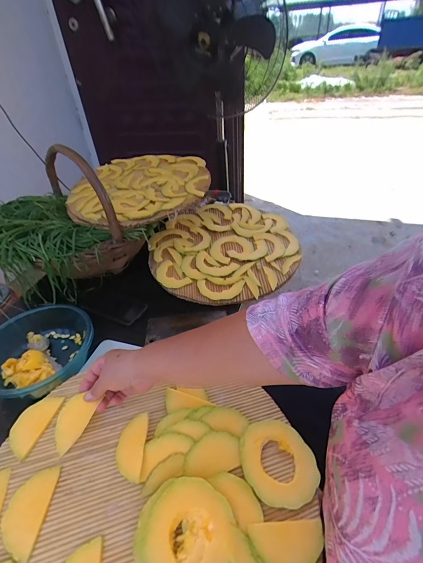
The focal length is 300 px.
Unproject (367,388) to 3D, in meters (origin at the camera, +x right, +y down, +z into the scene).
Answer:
(0.131, 0.090, 0.256)

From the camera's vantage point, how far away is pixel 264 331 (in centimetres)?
34.0

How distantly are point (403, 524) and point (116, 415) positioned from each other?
0.397m

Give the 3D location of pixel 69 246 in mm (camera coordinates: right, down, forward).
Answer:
(-345, -85, 738)

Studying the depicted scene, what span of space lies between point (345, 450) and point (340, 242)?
5.177 ft

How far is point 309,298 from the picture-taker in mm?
315

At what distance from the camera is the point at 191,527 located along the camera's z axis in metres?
0.371

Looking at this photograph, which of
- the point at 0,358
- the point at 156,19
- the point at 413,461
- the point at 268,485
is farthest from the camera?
the point at 156,19

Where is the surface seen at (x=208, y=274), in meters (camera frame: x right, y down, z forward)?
(-0.009, -0.019, 0.824)

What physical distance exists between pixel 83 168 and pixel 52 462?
2.008 ft

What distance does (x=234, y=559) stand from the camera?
351mm

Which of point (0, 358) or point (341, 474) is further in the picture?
point (0, 358)

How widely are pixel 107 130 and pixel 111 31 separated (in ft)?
1.762

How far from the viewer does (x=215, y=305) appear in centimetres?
76.2

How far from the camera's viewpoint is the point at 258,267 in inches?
32.56

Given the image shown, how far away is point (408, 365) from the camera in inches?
8.47

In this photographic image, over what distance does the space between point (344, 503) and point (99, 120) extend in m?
2.122

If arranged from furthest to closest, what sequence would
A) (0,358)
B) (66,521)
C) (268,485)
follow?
(0,358) → (268,485) → (66,521)

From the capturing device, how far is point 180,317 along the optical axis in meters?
0.715

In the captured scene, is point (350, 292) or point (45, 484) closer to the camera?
point (350, 292)

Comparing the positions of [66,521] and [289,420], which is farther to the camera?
[289,420]

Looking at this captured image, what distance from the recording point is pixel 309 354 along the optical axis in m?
0.313

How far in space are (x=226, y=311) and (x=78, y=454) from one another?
1.366ft
